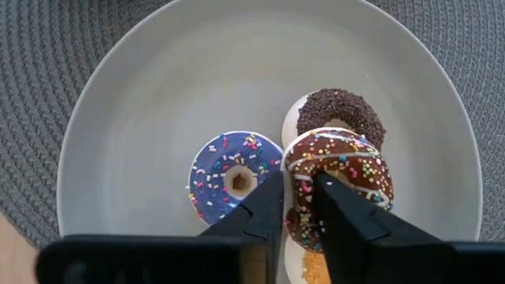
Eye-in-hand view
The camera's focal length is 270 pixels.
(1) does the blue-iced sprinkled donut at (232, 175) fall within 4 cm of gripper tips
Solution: yes
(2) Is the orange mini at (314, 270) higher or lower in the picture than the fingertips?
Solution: lower
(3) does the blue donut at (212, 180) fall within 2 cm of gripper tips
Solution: no
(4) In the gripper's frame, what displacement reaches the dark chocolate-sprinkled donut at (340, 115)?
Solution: right: 2.5 cm, up: 2.2 cm, forward: 2.7 cm
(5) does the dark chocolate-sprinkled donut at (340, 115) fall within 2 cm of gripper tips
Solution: no
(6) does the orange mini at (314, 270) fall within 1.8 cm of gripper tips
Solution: no
